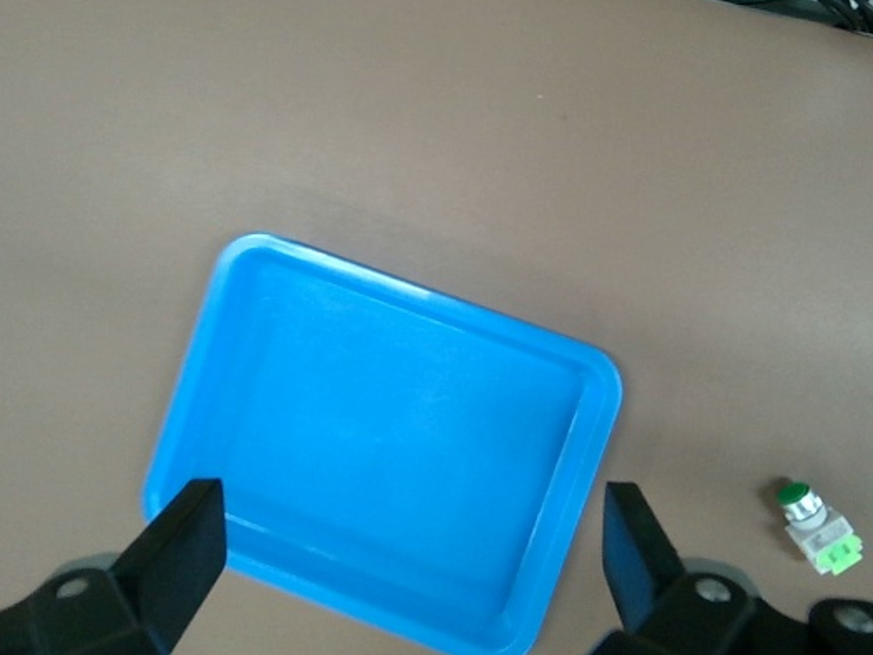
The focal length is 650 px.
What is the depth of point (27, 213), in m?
0.544
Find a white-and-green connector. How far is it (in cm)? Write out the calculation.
Location: (815, 531)
Endpoints: (794, 543), (837, 511)
Size in pixels = sqrt((837 - 794)**2 + (543 - 511)**2) = 54 px
Real size ~ 4.0 cm
Depth = focal length * real size / size in pixels = 650 * 4.0 / 54 = 48.1 cm
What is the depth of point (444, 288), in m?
0.519
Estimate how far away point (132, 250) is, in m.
0.538
